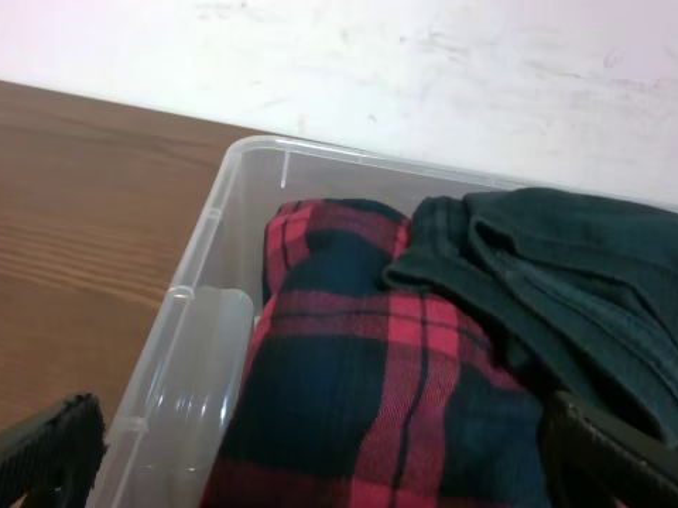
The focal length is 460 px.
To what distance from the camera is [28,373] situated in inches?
10.17

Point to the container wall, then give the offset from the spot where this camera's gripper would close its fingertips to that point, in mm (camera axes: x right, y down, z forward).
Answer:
(189, 367), offset (-47, 7, 67)

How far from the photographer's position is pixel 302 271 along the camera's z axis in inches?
8.25

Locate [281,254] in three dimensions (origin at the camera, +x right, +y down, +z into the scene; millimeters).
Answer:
(-30, 0, 234)

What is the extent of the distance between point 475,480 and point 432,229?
0.380 ft

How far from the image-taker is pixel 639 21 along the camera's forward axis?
51.7 cm

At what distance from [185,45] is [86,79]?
14.5cm

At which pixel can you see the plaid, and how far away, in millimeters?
(380, 381), 155 millimeters

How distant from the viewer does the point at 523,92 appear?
56.2cm

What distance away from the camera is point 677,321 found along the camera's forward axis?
0.514 feet

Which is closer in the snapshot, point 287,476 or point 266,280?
point 287,476

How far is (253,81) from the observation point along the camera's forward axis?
1.856 ft

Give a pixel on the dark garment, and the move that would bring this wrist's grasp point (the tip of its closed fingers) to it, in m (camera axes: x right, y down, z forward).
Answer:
(592, 289), offset (0.098, -0.021, 0.076)

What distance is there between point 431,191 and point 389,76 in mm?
332

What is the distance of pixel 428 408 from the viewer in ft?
0.501

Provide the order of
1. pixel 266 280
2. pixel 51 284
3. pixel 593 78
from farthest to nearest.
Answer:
pixel 593 78, pixel 51 284, pixel 266 280

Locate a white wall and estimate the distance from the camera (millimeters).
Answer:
[423, 71], 553 millimeters

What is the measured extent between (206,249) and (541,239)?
0.455 feet

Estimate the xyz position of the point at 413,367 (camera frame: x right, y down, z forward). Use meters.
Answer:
(0.025, 0.040, 0.161)

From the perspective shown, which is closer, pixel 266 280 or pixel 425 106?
pixel 266 280

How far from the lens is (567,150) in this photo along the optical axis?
1.966 ft
